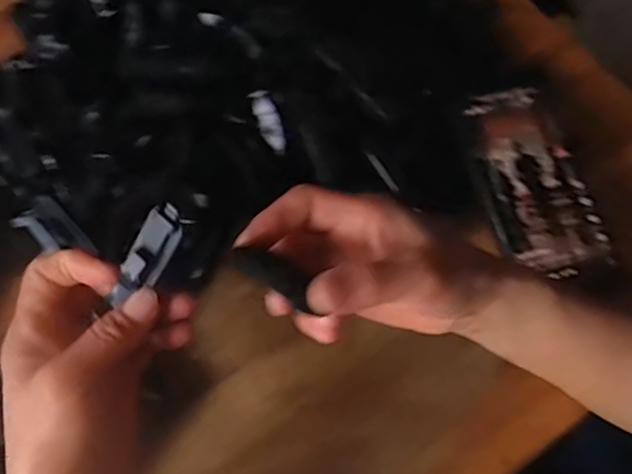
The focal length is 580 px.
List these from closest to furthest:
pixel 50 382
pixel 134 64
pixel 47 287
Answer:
pixel 50 382 < pixel 47 287 < pixel 134 64

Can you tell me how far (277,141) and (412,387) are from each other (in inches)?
7.37

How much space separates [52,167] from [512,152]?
32.0 centimetres

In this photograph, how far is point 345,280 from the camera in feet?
0.845

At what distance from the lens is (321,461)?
1.142 ft

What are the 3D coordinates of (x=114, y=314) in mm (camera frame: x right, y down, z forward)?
(-89, 34, 249)

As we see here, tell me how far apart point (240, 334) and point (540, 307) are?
0.175m

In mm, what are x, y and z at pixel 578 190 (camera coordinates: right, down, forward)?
(183, -31, 439)

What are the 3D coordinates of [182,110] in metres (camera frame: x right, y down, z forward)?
(-0.089, -0.084, 0.388)

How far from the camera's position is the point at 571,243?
42.4 centimetres

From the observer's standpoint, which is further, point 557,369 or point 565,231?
point 565,231

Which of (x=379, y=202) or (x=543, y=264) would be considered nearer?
(x=379, y=202)

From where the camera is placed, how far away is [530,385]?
1.225 feet

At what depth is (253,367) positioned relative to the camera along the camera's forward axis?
0.363 m

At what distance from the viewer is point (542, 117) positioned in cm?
45.9

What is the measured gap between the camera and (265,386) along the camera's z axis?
0.359 m

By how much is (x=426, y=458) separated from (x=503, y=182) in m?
0.199

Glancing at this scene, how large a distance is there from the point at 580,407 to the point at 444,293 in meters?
0.156

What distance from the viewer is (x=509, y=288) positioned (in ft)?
1.003

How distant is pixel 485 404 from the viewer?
1.215ft

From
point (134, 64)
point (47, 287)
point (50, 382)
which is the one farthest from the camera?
point (134, 64)

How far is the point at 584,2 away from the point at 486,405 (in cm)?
77.4

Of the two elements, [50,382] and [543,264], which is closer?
[50,382]
